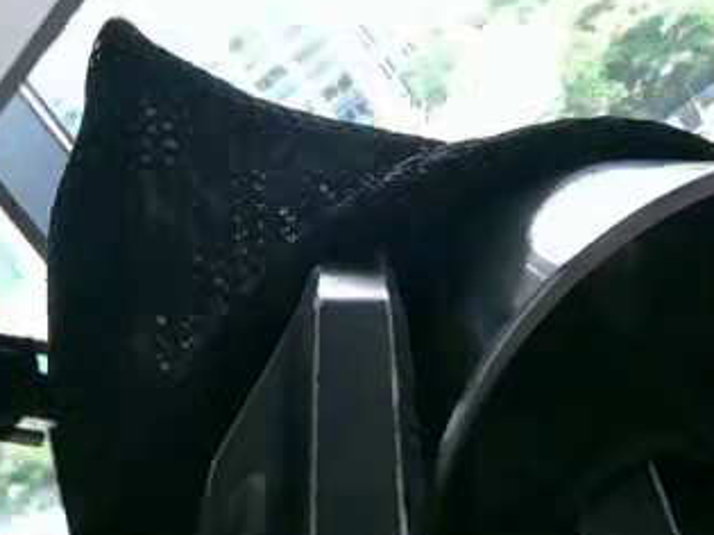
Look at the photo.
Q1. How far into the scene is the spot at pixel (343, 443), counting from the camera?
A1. 6.8 centimeters

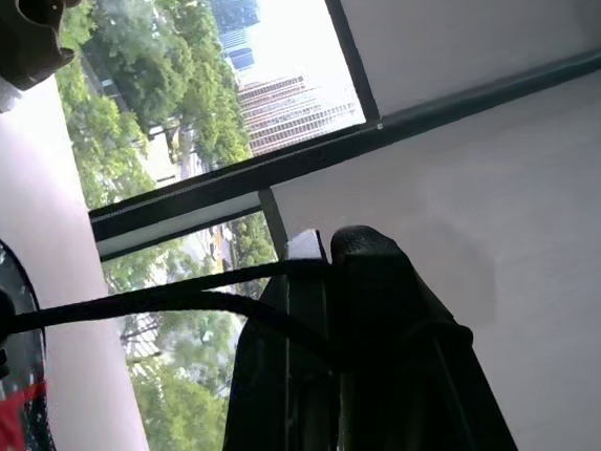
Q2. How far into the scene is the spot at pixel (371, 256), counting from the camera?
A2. 7.4 centimeters

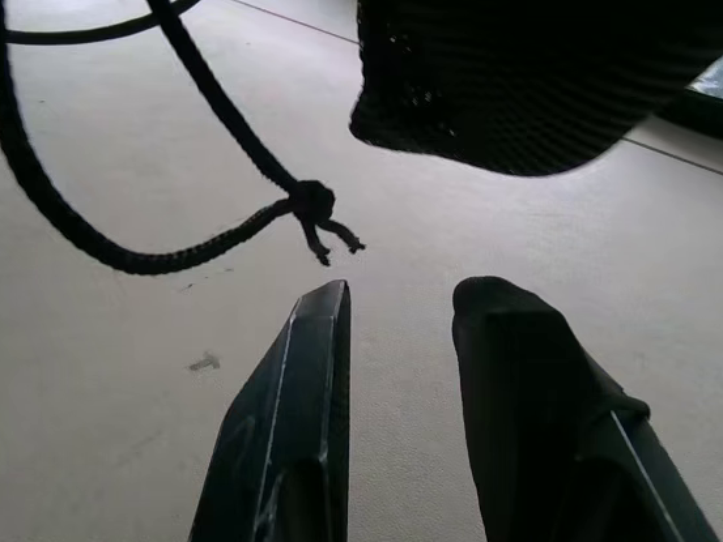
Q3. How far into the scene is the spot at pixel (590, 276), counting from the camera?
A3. 18.6 centimeters

